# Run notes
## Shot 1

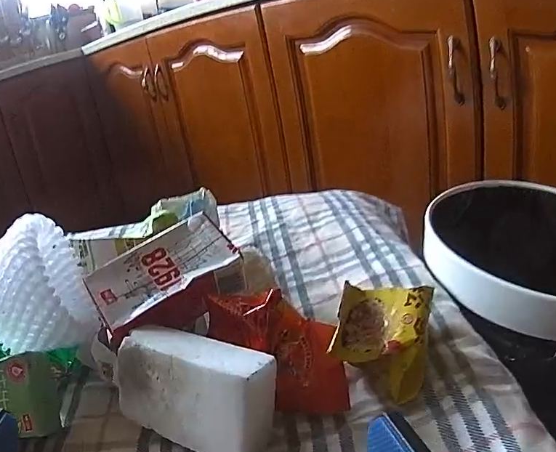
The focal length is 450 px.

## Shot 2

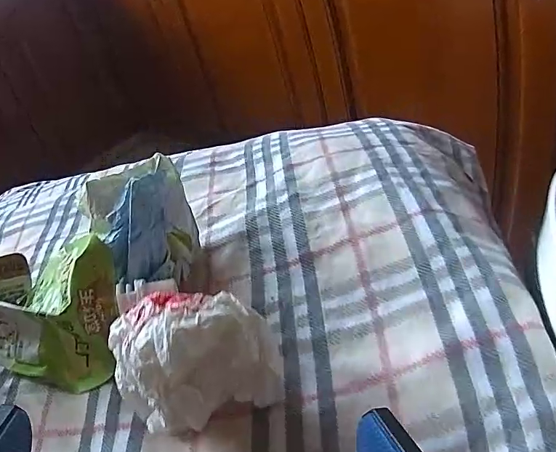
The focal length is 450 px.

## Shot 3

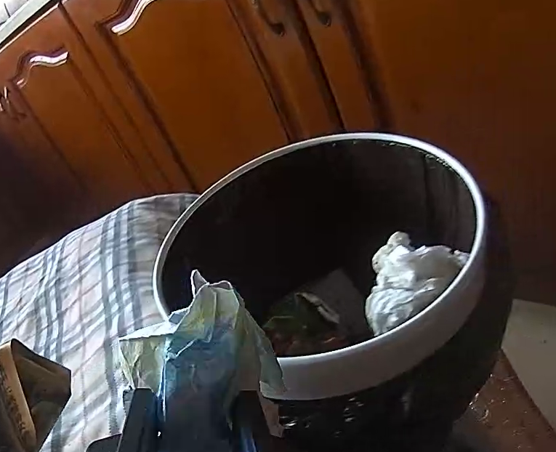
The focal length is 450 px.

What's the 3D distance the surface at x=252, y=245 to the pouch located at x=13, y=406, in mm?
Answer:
222
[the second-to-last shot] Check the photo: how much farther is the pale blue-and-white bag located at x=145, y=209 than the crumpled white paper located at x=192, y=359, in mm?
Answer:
67
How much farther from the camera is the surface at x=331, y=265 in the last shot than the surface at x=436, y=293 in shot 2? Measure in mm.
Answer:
193
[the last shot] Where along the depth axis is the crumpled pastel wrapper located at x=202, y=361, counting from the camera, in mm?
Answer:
115
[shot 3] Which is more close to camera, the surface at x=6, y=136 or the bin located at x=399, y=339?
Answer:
bin located at x=399, y=339
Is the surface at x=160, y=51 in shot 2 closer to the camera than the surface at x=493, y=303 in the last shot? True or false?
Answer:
false
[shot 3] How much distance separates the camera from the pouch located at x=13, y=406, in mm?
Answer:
146
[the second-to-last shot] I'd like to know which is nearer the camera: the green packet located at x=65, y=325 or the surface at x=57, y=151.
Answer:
green packet located at x=65, y=325
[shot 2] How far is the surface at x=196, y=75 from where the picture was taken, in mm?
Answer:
1112
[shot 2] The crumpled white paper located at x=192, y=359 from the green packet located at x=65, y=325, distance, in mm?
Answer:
86
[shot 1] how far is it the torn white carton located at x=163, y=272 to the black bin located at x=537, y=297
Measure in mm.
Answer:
224
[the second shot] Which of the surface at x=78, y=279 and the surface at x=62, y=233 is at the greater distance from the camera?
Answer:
surface at x=62, y=233
